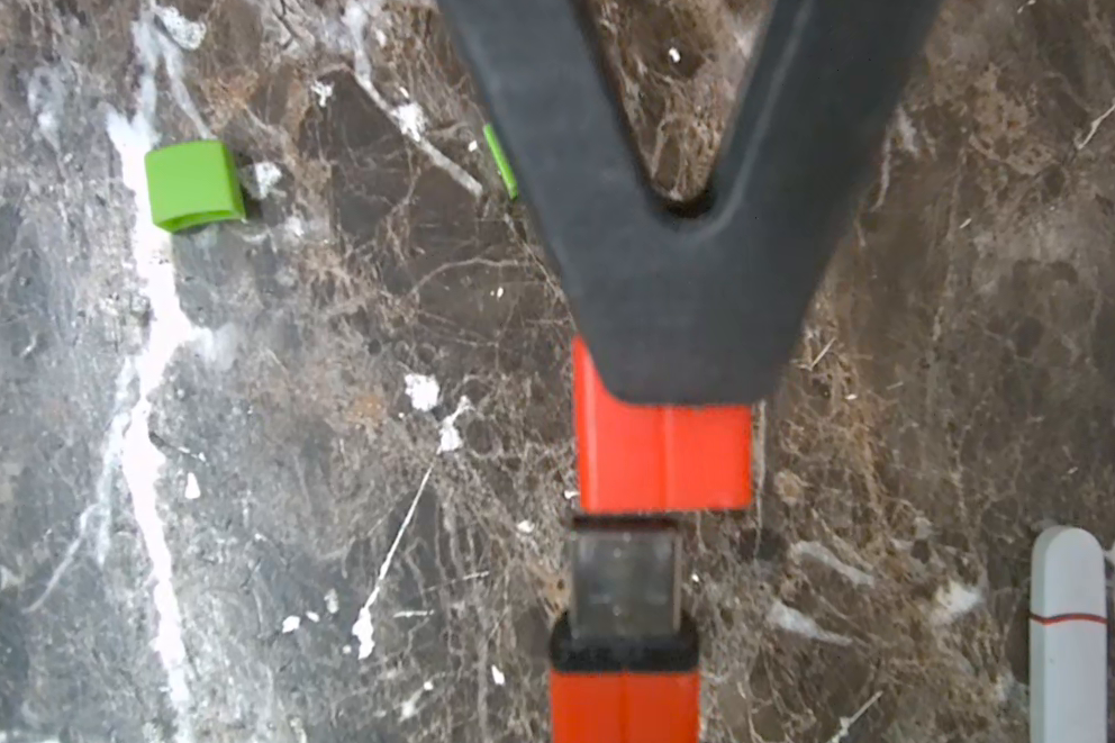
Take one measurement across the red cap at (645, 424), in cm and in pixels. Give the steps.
Physical size ≈ 1.7 cm
Edge pixels: (574, 424), (753, 424)
Apparent size = 753 − 574 = 179 px
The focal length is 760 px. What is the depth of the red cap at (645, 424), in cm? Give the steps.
Distance = focal length × physical size ÷ apparent size = 760 × 1.7 ÷ 179 = 7.2 cm
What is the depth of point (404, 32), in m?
0.193
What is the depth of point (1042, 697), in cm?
19.6
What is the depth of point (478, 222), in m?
0.193
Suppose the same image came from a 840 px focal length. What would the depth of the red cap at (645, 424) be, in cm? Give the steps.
Distance = focal length × physical size ÷ apparent size = 840 × 1.7 ÷ 179 = 8.0 cm
